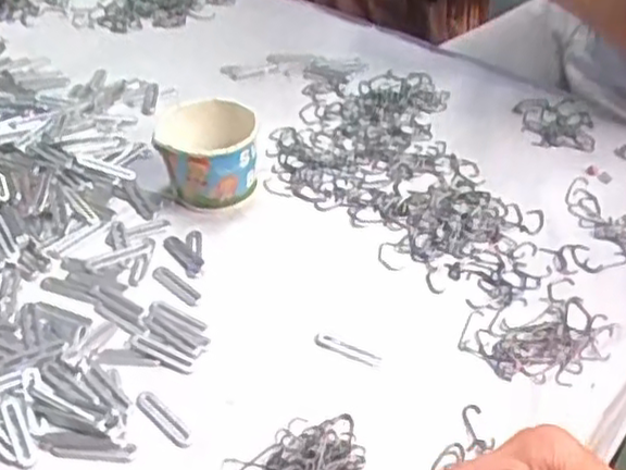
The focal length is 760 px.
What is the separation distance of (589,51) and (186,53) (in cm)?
51.3

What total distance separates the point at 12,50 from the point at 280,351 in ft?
2.01

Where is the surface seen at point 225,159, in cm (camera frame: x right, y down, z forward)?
(-7.7, -6.7, 67.5)

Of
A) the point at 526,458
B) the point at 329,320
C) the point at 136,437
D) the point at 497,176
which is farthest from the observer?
the point at 497,176

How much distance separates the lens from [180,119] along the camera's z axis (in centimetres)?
71.6

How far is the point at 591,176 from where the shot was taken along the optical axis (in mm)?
764

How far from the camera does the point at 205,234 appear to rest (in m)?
0.69

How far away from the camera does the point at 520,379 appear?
56.9 centimetres

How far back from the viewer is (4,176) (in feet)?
2.43

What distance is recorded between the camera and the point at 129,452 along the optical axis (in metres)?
0.52

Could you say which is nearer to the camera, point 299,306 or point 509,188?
point 299,306

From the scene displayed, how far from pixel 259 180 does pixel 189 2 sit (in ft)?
1.33

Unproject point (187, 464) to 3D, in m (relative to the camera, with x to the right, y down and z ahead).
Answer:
(-0.084, 0.154, 0.515)

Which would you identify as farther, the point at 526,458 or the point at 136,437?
the point at 136,437

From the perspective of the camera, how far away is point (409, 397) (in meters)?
0.56

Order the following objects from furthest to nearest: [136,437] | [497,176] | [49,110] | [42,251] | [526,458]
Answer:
1. [49,110]
2. [497,176]
3. [42,251]
4. [136,437]
5. [526,458]

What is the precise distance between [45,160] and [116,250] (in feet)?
0.48

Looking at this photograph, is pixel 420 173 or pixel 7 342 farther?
pixel 420 173

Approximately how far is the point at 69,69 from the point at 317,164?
36.7 centimetres

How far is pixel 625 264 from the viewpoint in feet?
2.19

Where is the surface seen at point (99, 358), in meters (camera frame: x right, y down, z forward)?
(-0.163, 0.094, 0.588)

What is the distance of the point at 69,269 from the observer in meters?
0.67

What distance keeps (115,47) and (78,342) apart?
0.50 meters
